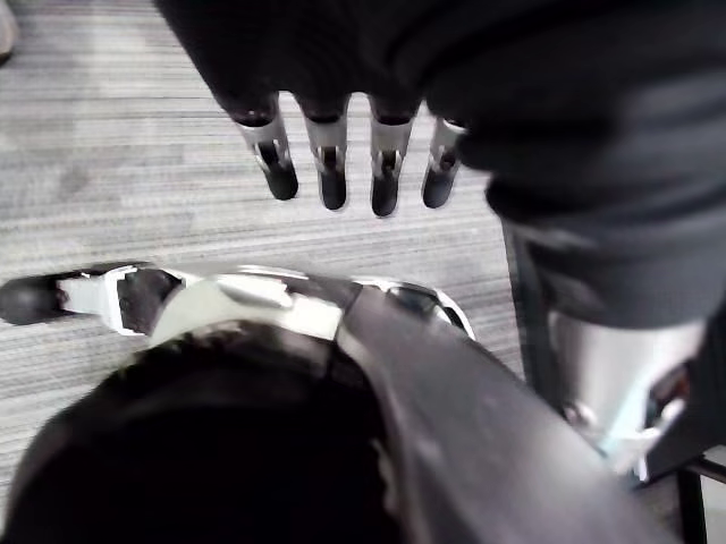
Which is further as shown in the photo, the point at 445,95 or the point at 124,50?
the point at 124,50

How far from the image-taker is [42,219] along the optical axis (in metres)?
0.503

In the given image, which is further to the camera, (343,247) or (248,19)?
(343,247)

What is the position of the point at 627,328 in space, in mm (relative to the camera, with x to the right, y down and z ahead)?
(52, 9, 70)

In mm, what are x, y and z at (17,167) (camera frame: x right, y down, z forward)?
(-520, -168, 498)

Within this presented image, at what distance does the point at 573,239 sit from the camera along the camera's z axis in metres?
0.062

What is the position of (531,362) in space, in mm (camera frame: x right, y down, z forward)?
(312, 158, 681)

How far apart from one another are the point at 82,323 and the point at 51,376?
83 millimetres

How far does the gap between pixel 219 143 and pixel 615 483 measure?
649 mm

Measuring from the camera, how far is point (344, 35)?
0.064 m

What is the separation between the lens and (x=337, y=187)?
0.554ft

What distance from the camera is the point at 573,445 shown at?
3.17 inches

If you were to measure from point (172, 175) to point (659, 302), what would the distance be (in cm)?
63.9

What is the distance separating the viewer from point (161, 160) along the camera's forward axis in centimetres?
55.0

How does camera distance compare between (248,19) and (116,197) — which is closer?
(248,19)

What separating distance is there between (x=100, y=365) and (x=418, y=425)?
598mm

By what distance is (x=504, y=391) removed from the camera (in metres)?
0.097

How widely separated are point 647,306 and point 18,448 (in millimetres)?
729

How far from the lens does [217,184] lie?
0.569 m

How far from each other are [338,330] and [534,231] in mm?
87

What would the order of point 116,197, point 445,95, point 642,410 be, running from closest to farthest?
point 445,95
point 642,410
point 116,197

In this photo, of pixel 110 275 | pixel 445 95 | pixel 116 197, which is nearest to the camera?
pixel 445 95

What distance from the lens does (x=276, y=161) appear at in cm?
14.4
